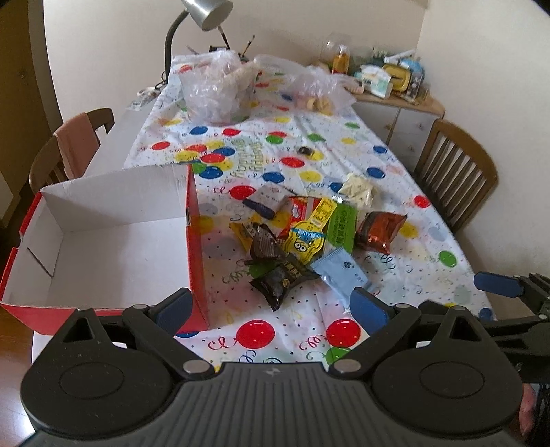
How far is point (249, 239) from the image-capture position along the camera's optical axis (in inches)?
14.27

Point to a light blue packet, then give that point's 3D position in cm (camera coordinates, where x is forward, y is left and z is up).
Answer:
(340, 272), at (32.5, -8.9, -5.6)

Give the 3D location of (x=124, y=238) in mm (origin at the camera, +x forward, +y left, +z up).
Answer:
(355, 230, -15)

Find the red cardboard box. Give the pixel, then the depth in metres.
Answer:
(103, 241), 0.347 metres

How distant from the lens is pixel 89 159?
670 millimetres

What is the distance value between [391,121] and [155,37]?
1.009m

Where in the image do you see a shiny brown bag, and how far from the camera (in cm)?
(378, 230), 34.6 cm

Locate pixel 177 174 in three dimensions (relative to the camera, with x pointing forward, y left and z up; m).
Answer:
(0.335, 0.131, 0.076)

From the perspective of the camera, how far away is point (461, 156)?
0.859m

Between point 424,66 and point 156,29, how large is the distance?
1.237 metres

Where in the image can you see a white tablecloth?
(332, 158)

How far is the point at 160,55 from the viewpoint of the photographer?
0.782 metres

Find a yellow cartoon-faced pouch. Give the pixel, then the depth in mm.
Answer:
(306,237), 360 mm

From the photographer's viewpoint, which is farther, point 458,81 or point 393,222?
point 458,81

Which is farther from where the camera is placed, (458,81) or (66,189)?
(458,81)

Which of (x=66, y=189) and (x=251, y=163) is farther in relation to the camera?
(x=251, y=163)

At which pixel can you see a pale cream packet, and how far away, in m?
[358, 189], 0.429 m

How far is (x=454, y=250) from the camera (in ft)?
1.297

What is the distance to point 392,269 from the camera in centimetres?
36.3

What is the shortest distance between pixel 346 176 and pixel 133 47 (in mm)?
957

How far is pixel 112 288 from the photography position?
0.299 meters

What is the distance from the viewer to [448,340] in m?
0.061

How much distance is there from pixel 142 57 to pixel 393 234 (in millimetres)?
1066
